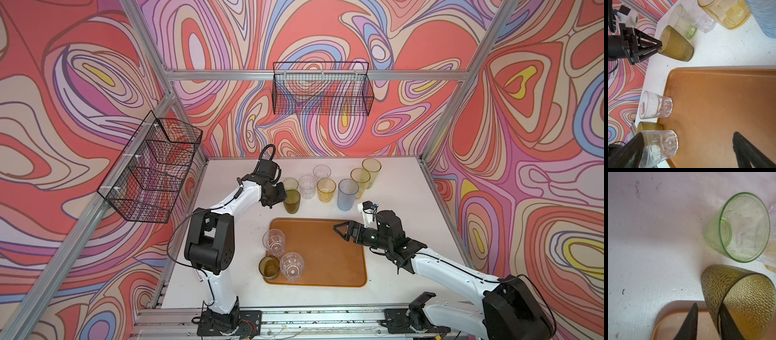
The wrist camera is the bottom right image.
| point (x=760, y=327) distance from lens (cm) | 10 |
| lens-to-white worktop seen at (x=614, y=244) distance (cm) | 15 |
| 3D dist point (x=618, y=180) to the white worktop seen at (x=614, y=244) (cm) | 8 |
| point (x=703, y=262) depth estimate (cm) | 18 |
